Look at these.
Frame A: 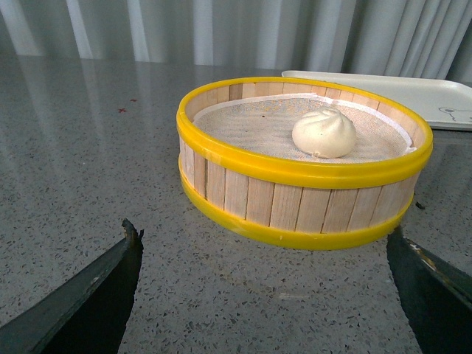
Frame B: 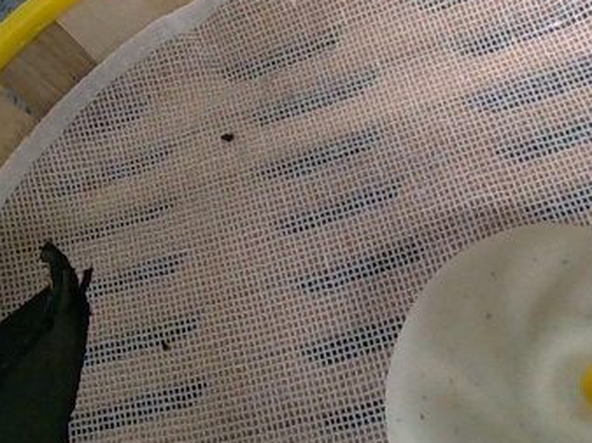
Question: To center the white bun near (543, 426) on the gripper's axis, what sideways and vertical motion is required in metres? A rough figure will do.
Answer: Shift it 0.02 metres right and 0.01 metres down.

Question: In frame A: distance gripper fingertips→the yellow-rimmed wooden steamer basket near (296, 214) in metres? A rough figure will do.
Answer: The yellow-rimmed wooden steamer basket near (296, 214) is 0.10 metres away.

